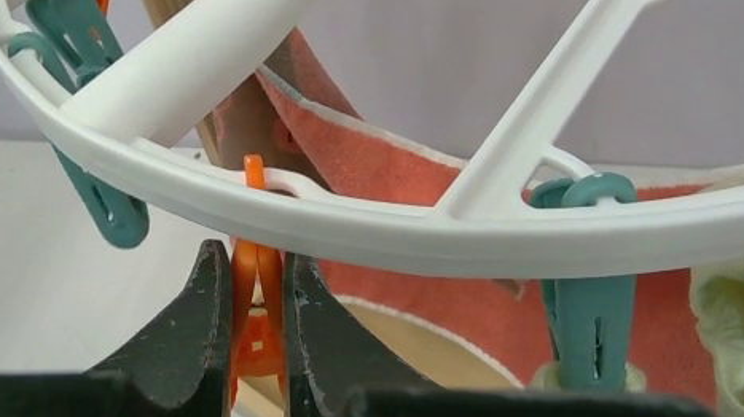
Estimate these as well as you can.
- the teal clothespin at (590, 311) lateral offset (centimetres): right: 6.5
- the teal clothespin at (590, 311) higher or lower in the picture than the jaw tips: lower
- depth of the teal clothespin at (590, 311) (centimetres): 12.3
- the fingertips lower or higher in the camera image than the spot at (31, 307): higher
